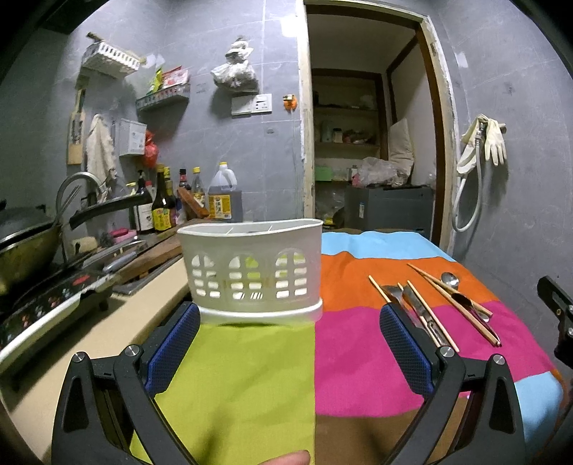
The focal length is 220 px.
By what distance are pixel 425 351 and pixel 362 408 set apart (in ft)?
0.423

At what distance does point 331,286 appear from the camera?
36.1 cm

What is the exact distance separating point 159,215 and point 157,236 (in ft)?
0.416

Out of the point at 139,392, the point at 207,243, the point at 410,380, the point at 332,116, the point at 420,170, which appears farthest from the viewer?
the point at 332,116

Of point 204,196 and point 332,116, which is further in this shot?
point 332,116

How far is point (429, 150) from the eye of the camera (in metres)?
1.177

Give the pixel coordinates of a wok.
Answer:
(25, 243)

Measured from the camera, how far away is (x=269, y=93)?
766mm

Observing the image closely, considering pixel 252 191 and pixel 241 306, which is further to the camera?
pixel 252 191

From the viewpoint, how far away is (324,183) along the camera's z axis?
2.051m

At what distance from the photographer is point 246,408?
0.145 meters

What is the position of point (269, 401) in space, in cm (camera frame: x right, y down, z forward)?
(-1.6, 13.9, 15.4)

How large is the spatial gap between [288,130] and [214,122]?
1.068 ft

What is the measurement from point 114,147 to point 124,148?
4.9 cm

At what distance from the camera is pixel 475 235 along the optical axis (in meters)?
0.780

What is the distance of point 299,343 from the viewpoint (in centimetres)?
23.4

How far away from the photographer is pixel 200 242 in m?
0.244

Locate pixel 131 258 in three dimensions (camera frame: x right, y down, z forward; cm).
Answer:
(-40.0, 4.3, 46.1)

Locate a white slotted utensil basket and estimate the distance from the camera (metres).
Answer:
(251,267), 0.249 metres
